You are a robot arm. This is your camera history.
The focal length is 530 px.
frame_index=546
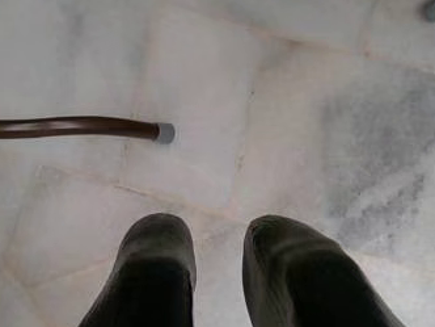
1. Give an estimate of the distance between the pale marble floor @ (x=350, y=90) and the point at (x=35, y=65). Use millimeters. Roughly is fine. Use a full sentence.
The segment joining the pale marble floor @ (x=350, y=90) and the point at (x=35, y=65) has a length of 435 mm.
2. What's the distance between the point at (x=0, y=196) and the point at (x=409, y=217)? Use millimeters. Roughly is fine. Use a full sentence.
Between the point at (x=0, y=196) and the point at (x=409, y=217), the distance is 530 mm.
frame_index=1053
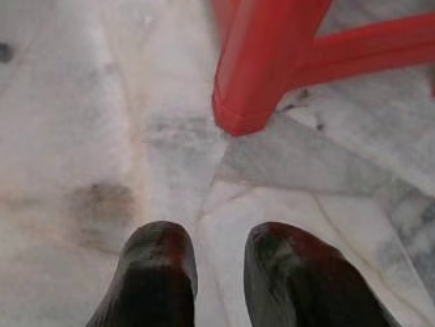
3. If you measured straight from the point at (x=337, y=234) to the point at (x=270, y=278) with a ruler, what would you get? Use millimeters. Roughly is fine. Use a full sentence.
A string stretched from the point at (x=337, y=234) to the point at (x=270, y=278) would measure 661 mm.
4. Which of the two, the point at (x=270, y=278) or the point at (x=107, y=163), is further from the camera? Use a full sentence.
Depth comparison of the point at (x=270, y=278) and the point at (x=107, y=163): the farther is the point at (x=107, y=163).
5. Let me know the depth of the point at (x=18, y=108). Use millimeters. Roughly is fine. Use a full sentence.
Relative to the camera, the point at (x=18, y=108) sits at a depth of 725 mm.
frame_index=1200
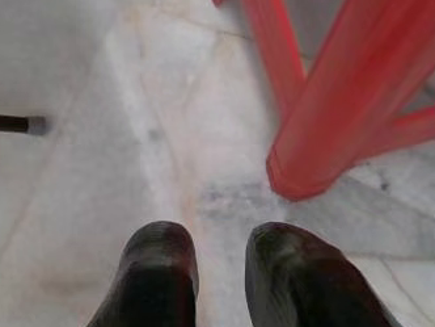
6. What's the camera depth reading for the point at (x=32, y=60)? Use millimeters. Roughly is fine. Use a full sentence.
The estimated depth of the point at (x=32, y=60) from the camera is 744 mm.
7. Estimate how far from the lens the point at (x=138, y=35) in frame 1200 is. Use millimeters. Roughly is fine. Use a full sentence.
In camera coordinates, the point at (x=138, y=35) in frame 1200 has a depth of 760 mm.
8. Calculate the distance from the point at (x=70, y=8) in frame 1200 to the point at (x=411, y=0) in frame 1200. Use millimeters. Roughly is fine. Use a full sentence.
Between the point at (x=70, y=8) in frame 1200 and the point at (x=411, y=0) in frame 1200, the distance is 544 mm.
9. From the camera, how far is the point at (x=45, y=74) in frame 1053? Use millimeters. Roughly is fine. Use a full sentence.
The distance from the camera to the point at (x=45, y=74) in frame 1053 is 745 mm.
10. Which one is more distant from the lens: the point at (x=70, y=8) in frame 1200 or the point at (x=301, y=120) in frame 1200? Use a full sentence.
In terms of distance to the camera, between the point at (x=70, y=8) in frame 1200 and the point at (x=301, y=120) in frame 1200 the larger belongs to the point at (x=70, y=8) in frame 1200.
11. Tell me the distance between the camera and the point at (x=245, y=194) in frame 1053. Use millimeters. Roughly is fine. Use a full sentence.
The point at (x=245, y=194) in frame 1053 has a depth from the camera of 722 mm.
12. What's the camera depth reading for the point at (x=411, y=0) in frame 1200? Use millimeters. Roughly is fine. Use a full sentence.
The distance from the camera to the point at (x=411, y=0) in frame 1200 comes out to 363 mm.
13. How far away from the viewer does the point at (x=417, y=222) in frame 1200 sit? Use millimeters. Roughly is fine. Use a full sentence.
In camera coordinates, the point at (x=417, y=222) in frame 1200 has a depth of 710 mm.
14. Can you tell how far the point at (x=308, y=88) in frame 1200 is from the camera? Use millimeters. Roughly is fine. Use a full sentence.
The estimated depth of the point at (x=308, y=88) in frame 1200 from the camera is 518 mm.
